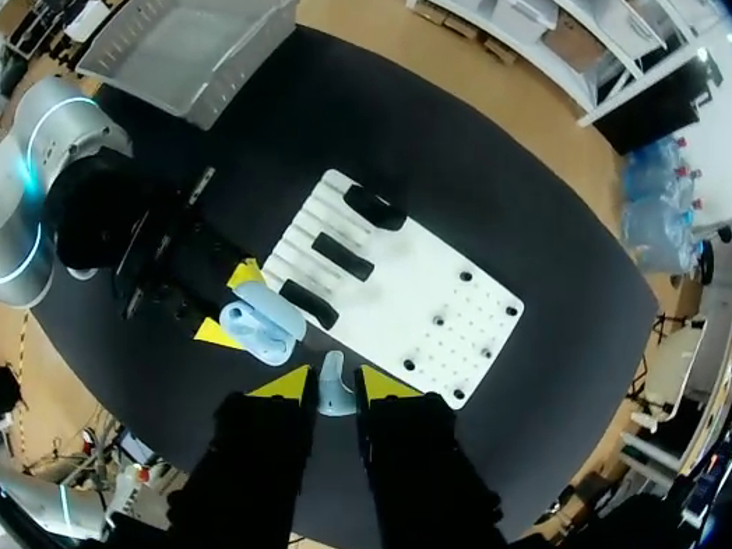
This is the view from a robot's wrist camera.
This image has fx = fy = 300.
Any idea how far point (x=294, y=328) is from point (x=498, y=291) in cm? 27.8 centimeters
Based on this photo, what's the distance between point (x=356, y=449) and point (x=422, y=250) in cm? 25.9 centimeters
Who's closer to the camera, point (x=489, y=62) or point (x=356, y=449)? Point (x=356, y=449)
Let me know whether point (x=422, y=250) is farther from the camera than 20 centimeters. Yep
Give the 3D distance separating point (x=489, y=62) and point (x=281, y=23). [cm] 137.6 centimeters
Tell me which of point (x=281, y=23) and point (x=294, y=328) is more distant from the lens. Point (x=281, y=23)
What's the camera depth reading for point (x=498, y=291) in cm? 33.8 centimeters
